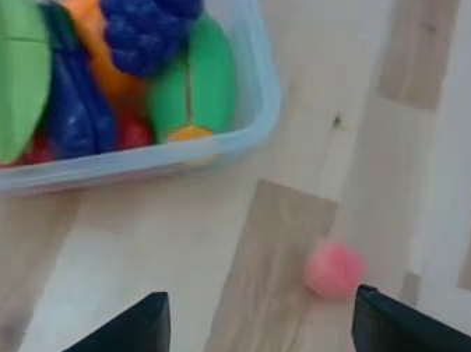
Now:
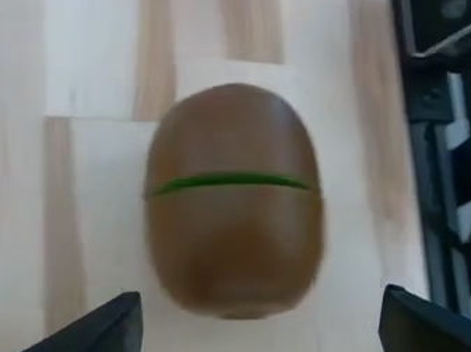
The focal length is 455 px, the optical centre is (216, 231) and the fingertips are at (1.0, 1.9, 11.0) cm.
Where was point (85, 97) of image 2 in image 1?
[432, 266]
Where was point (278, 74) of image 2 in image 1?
out of view
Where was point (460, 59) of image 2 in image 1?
out of view
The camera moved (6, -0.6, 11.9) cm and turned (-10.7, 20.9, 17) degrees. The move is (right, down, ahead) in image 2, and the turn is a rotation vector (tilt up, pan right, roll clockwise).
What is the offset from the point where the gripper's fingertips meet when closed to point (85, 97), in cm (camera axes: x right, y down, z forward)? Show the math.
In image 1: (432, 266)
Lens distortion: small
Without the rotation = (432, 266) rotated by (10.7, -20.9, -17) degrees = (244, 146)
Parallax in x = 244 - 85 = 159 px
Pixels from centre = 244 - 216 = 28 px
Depth = (focal length · move right - pixels from centre · move ahead) / parallax = (455 · 6 - 28 · 11.9) / 159 = (2730 - 333.2) / 159 = 2396.8 / 159 = 15.1 cm
Right of the camera = (x - centre x) · depth / focal length = (85 - 216) · 15.1 / 455 = -4.3 cm
Down from the camera = (y - centre y) · depth / focal length = (97 - 231) · 15.1 / 455 = -4.4 cm
Offset = (right, down, depth) - fingertips = (-4.3, -4.4, 15.1) - (1.0, 1.9, 11.0) = (-5.3, -6.3, 4.1) cm
Would the fingertips close on that exact spot? no
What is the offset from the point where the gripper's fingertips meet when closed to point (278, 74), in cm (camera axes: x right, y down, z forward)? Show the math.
In image 1: out of view, so can't triangulate
Depth by eye ≈ 17.3 cm
Right of the camera = (x - centre x) · depth / focal length = (278 - 216) · 17.3 / 455 = 2.4 cm
Down from the camera = (y - centre y) · depth / focal length = (74 - 231) · 17.3 / 455 = -6.0 cm
Offset = (right, down, depth) - fingertips = (2.4, -6.0, 17.3) - (1.0, 1.9, 11.0) = (1.4, -7.9, 6.3) cm
Would the fingertips close on that exact spot? no
